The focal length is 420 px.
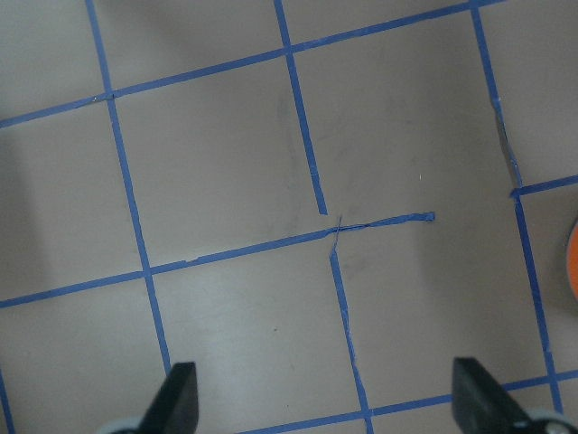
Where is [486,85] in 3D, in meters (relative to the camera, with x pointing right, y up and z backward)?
(0.246, 0.167, -0.525)

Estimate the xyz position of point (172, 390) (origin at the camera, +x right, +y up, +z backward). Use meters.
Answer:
(-0.035, -0.051, -0.124)

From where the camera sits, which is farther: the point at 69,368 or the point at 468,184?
the point at 69,368

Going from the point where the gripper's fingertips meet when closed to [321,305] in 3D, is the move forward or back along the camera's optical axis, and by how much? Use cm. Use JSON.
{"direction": "forward", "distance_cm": 38.1}

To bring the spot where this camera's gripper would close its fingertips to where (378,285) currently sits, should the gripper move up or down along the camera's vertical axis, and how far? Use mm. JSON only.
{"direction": "down", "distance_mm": 27}

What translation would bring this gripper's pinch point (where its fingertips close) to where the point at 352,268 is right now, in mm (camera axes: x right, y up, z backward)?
(68, -6, -377)

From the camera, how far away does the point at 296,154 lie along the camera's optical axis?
54.2cm

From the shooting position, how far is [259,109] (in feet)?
1.786

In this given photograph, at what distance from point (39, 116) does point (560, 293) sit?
71.5cm

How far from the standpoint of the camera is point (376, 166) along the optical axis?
535 millimetres

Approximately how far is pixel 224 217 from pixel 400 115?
261mm

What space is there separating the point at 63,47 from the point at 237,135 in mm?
266

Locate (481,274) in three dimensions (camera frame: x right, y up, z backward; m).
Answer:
(0.241, -0.070, -0.527)

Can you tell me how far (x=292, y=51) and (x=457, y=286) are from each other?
0.365 metres

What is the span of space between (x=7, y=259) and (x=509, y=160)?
673mm

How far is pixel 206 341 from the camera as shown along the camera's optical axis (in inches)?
21.72

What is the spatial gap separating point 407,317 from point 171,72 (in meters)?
0.442

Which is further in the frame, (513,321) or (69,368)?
(69,368)

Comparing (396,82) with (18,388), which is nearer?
(396,82)

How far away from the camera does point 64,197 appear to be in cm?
56.3

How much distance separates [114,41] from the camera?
55.6 centimetres

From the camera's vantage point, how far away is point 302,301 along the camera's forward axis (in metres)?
0.543

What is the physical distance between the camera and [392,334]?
0.535 metres

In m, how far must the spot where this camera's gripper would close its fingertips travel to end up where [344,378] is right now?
0.411

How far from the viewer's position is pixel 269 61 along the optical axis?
54.3 centimetres
